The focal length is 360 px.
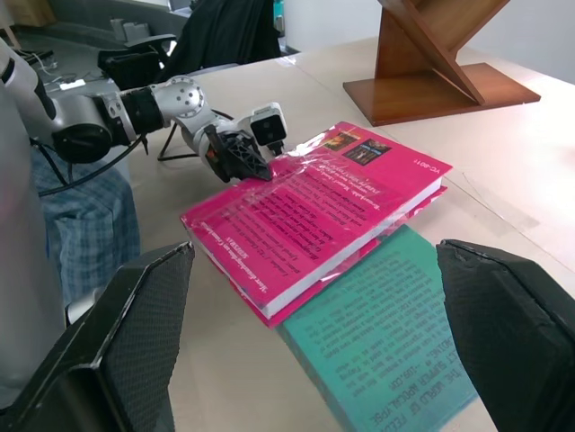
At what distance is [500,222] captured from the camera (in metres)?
0.399

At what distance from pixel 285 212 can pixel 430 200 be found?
0.497ft

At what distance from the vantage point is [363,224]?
325mm

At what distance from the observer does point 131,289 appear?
6.9 centimetres

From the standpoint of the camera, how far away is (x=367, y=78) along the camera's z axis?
692 mm

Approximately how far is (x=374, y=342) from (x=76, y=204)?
0.611 metres

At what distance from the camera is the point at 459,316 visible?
8.7 centimetres

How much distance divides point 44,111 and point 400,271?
38.6 centimetres

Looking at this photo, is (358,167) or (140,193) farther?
(140,193)

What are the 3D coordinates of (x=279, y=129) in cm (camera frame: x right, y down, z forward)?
(-0.3, -11.0, 44.7)

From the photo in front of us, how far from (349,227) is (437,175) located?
4.51 inches

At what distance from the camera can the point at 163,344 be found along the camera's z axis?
0.257 ft

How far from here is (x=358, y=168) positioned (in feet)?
1.263

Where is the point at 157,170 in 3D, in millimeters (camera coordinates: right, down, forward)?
(-185, -69, 528)

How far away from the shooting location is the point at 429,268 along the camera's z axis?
12.67 inches

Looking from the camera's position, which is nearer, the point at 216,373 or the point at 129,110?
the point at 216,373

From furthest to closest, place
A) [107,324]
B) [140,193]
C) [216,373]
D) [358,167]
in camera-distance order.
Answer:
[140,193] > [358,167] > [216,373] > [107,324]

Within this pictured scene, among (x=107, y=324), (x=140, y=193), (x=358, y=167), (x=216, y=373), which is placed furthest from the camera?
(x=140, y=193)

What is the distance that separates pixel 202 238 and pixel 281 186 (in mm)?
100

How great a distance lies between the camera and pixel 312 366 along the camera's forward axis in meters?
0.266

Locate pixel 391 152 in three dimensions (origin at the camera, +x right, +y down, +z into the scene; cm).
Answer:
(12.2, -7.1, 39.5)

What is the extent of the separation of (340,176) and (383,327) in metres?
0.163
